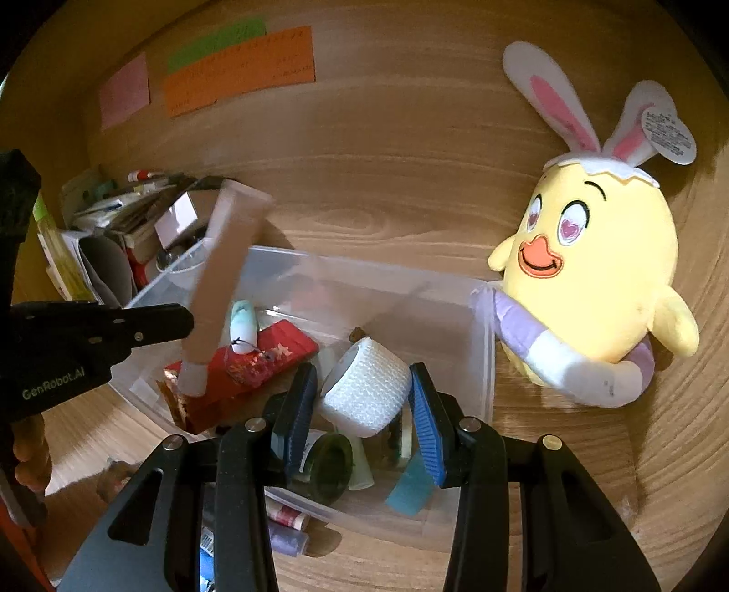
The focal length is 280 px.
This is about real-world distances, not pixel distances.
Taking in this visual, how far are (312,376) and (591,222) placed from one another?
6.72 inches

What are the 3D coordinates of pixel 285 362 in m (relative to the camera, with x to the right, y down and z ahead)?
(-0.058, 0.048, 0.214)

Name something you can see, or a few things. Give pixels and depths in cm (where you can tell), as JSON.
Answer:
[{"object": "white bandage roll", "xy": [369, 392], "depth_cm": 9.7}, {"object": "yellow plush chick", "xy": [592, 283], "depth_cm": 11.8}, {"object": "clear plastic bin", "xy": [483, 346]}, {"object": "red packet", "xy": [283, 355], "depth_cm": 22.0}]

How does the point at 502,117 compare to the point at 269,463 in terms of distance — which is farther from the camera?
the point at 502,117

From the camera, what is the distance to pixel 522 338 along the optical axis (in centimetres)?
14.1

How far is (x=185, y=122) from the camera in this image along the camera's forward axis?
0.242 m

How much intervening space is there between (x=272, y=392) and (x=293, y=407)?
0.418ft

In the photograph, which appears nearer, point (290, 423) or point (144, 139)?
point (290, 423)

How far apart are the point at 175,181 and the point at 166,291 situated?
0.179 metres

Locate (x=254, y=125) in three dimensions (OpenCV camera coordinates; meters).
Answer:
(-0.111, -0.187, 0.240)

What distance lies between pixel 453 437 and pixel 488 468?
0.053 feet

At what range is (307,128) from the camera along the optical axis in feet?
0.774

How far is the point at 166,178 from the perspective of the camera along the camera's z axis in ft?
0.889

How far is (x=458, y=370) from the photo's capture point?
21.1cm

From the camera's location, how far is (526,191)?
22.3 centimetres

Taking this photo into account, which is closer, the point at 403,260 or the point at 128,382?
the point at 128,382

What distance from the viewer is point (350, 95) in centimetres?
20.7

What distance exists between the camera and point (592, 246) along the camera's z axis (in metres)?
0.117
